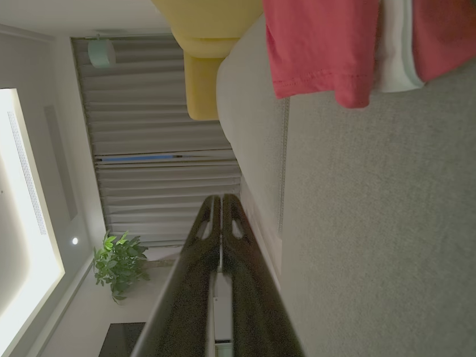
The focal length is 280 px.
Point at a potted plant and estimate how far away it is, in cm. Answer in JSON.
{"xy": [118, 262], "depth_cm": 332.4}
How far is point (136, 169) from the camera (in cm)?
389.7
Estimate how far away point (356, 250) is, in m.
0.205
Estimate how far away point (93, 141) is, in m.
3.733
